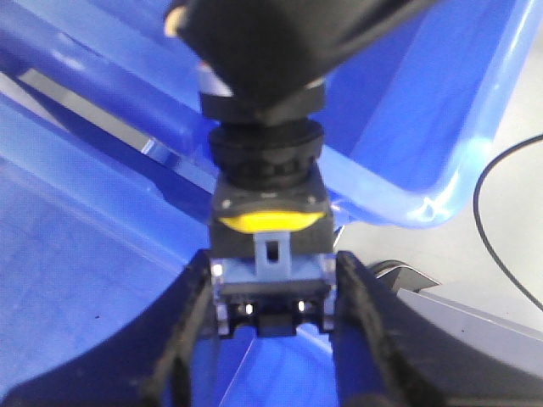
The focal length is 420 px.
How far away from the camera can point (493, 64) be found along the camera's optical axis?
19.6 centimetres

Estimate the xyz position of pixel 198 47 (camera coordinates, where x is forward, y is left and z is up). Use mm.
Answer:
(88, 15, 29)

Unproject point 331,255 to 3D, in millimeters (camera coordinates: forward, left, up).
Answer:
(109, -15, -18)

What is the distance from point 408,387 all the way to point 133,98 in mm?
156

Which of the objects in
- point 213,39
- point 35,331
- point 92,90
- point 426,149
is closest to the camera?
point 213,39

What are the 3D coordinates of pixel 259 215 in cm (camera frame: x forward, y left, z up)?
(10.3, 0.3, -0.7)

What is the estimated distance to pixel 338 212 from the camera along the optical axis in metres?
0.201

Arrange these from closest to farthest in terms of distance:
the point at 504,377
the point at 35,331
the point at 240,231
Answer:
1. the point at 504,377
2. the point at 240,231
3. the point at 35,331

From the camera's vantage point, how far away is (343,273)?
99 millimetres

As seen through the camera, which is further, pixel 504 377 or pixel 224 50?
pixel 224 50

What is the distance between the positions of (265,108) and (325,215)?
0.031m

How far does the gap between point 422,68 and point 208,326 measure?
0.281m

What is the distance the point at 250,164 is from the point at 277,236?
0.019 meters

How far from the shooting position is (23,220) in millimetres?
283

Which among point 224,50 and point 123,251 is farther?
point 123,251

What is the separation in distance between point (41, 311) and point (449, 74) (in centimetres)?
29.1

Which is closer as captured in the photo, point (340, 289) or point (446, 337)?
point (446, 337)

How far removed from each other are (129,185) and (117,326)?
15.6 centimetres

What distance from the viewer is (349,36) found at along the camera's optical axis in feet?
0.254

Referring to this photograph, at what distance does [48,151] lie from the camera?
163 millimetres

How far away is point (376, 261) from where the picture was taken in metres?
1.156

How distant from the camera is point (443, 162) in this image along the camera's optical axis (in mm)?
182

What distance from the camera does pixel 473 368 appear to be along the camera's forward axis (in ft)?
0.201
